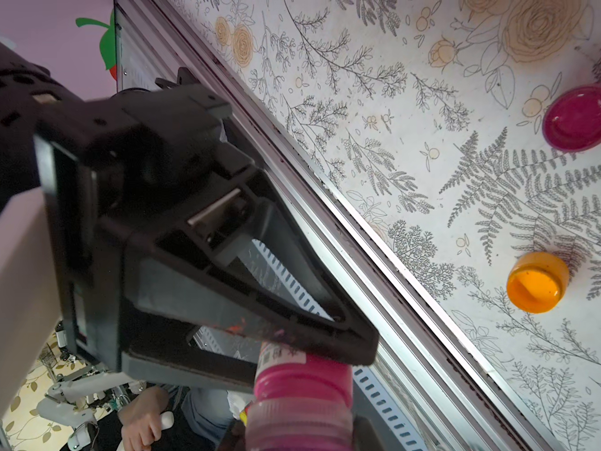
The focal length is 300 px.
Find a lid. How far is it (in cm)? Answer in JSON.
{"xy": [298, 427], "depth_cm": 8.4}
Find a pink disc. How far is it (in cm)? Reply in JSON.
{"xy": [580, 118], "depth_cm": 16.5}
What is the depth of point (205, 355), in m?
0.119
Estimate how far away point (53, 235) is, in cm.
8.6
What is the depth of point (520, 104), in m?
0.204
